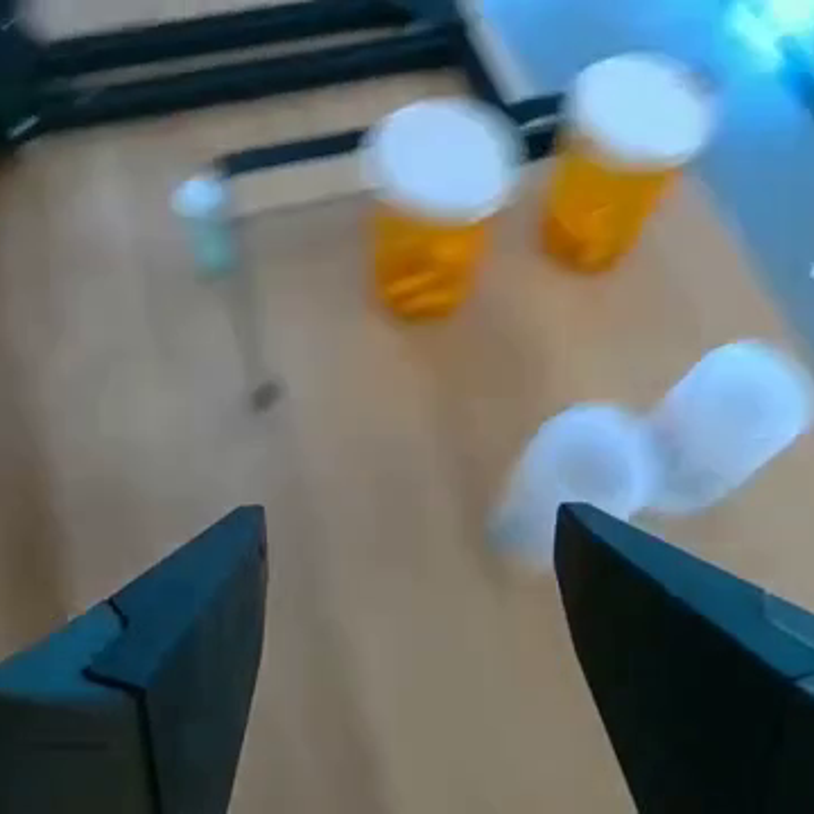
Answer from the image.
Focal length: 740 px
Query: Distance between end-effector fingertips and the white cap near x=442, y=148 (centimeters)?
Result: 15.1 cm
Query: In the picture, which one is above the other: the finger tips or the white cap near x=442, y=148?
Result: the white cap near x=442, y=148
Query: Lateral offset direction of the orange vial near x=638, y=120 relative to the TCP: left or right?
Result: right
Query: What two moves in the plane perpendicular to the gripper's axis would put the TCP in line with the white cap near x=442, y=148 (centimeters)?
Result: 1.5 cm right; 5.2 cm up
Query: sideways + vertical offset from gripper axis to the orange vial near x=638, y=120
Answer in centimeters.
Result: 7.8 cm right; 6.1 cm up
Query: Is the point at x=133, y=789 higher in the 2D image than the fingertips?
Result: no
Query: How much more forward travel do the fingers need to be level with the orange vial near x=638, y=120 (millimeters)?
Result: 152 mm
